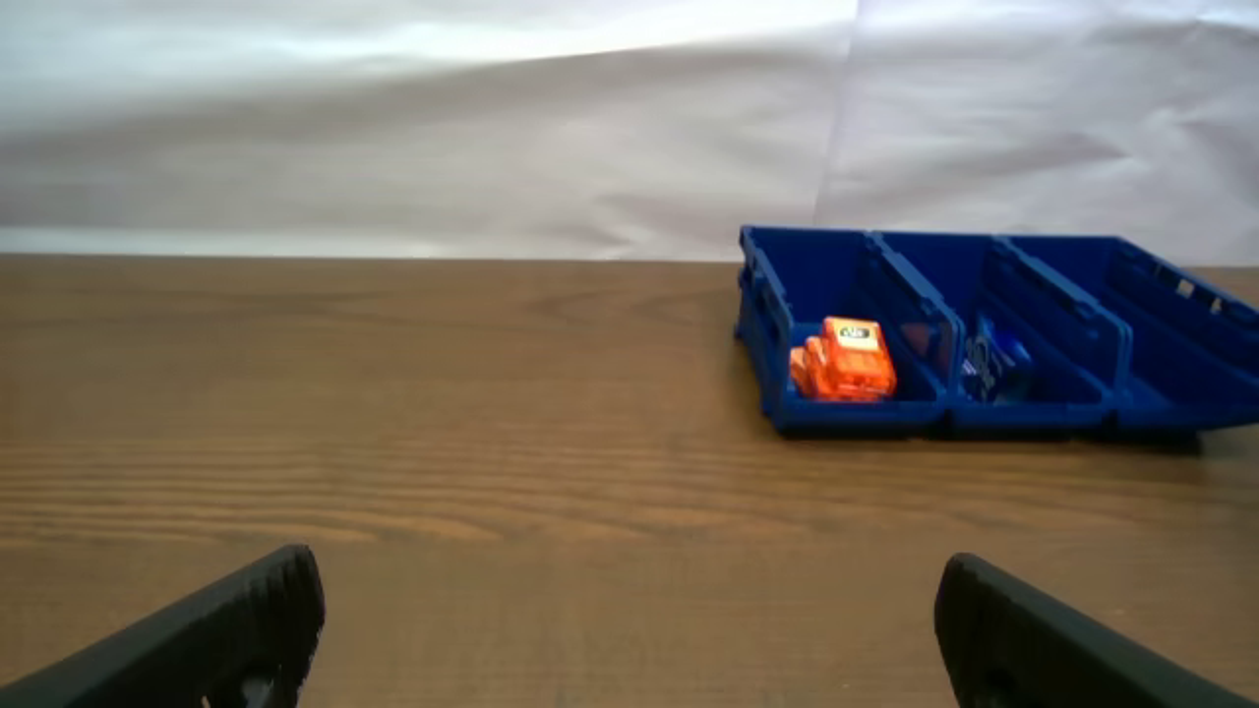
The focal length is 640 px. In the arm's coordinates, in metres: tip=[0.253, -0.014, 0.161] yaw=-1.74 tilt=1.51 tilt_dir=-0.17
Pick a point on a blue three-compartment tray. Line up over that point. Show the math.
Blue three-compartment tray: pixel (811, 276)
Going straight down, the gripper lands: below the picture
Offset right in the picture ≈ 0.132 m
Offset up in the picture ≈ 0.406 m
Picture right, in the arm's axes = (cos(yaw), sin(yaw)) = (cos(-1.74), sin(-1.74)) = (-0.168, -0.986)
Picture up, in the arm's axes = (-sin(yaw), cos(yaw)) = (0.986, -0.168)
Move = offset right · picture right + offset up · picture up = 0.132 · (-0.168, -0.986) + 0.406 · (0.986, -0.168) = (0.378, -0.198) m
Target = tip + move = (0.253, -0.014) + (0.378, -0.198) = (0.631, -0.212) m
Length of the move = √(0.378² + (-0.198)²) = 0.427 m
Lined up to begin with (within 0.02 m)? 0.427 ≥ 0.02, so no
